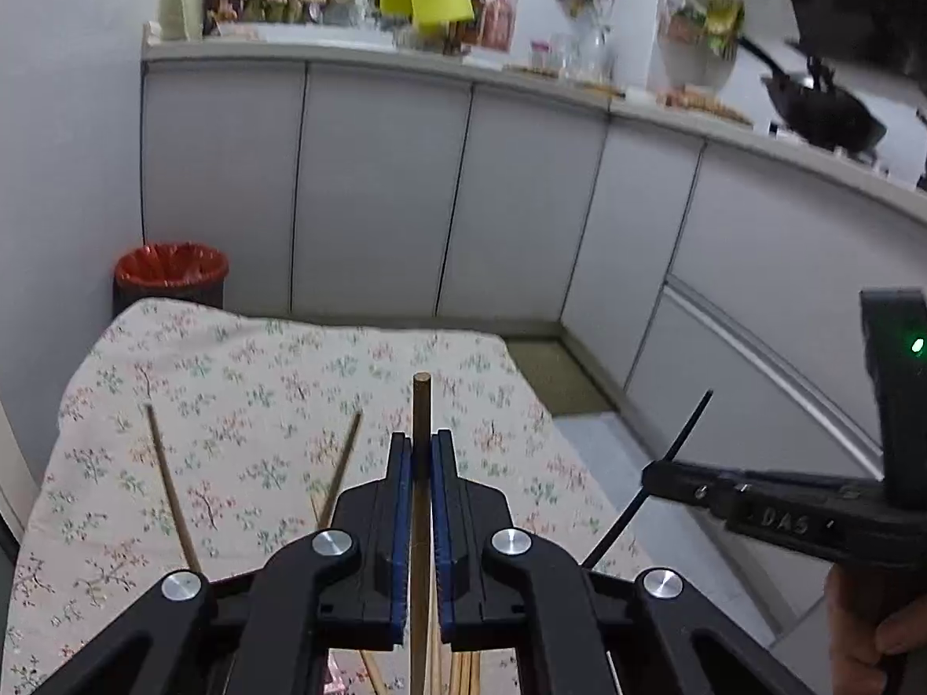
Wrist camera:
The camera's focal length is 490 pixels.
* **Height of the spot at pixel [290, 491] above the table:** 0.00 m.
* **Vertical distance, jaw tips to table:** 0.29 m.
